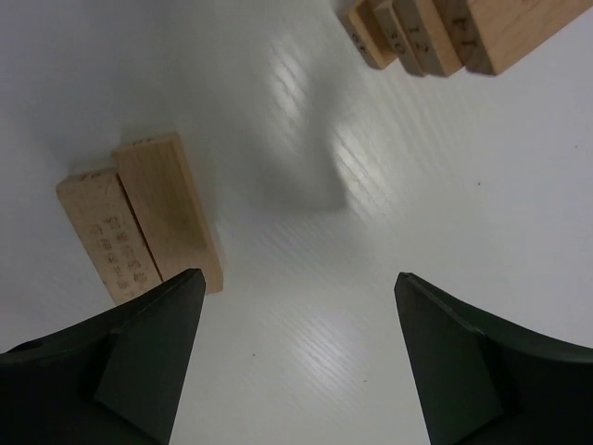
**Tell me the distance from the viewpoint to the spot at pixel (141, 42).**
I'd say 5.2 inches.

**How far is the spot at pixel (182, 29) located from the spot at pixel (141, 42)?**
~0.6 inches

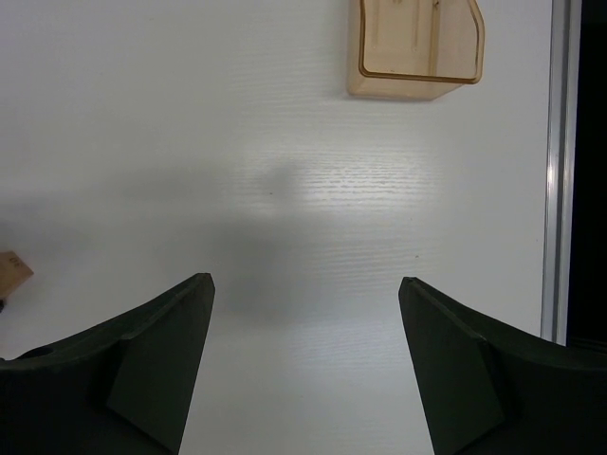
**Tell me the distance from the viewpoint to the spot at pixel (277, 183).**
I'd say 11.7 inches.

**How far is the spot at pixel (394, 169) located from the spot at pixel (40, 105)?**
~10.9 inches

